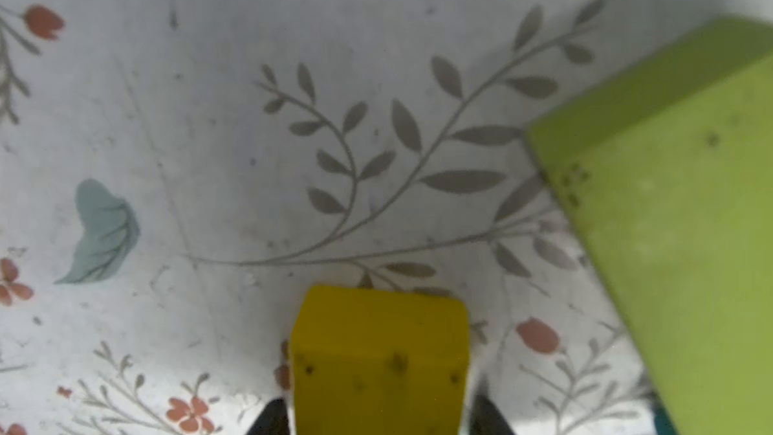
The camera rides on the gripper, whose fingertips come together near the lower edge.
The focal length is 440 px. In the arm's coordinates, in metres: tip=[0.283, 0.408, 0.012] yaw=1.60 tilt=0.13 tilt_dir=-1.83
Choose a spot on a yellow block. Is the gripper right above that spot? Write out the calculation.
Yellow block: at (376, 419)
Where the gripper would land: (386, 422)
Error right in the image: about -0.001 m
Error up in the image: about 0.017 m
Image right, in the arm's axes = (cos(yaw), sin(yaw)) = (cos(1.60), sin(1.60)) = (-0.029, 1.000)
Image up, in the arm's axes = (-sin(yaw), cos(yaw)) = (-1.000, -0.029)
Move = error right * image right + error up * image up = -0.001 * (-0.029, 1.000) + 0.017 * (-1.000, -0.029) = (-0.017, -0.001) m
Target = tip + move = (0.283, 0.408) + (-0.017, -0.001) = (0.266, 0.407) m
Distance to move = sqrt((-0.017)^2 + (-0.001)^2) = 0.017 m
Lined up (within 0.02 m)? 0.017 < 0.02, so yes
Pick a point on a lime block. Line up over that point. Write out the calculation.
Lime block: at (717, 239)
Where the gripper would land: (386, 422)
Error right in the image: about 0.044 m
Error up in the image: about 0.056 m
Image right, in the arm's axes = (cos(yaw), sin(yaw)) = (cos(1.60), sin(1.60)) = (-0.029, 1.000)
Image up, in the arm's axes = (-sin(yaw), cos(yaw)) = (-1.000, -0.029)
Move = error right * image right + error up * image up = 0.044 * (-0.029, 1.000) + 0.056 * (-1.000, -0.029) = (-0.057, 0.042) m
Target = tip + move = (0.283, 0.408) + (-0.057, 0.042) = (0.226, 0.450) m
Distance to move = sqrt((-0.057)^2 + 0.042^2) = 0.071 m
Lined up already (within 0.02 m)? 0.071 >= 0.02, so no
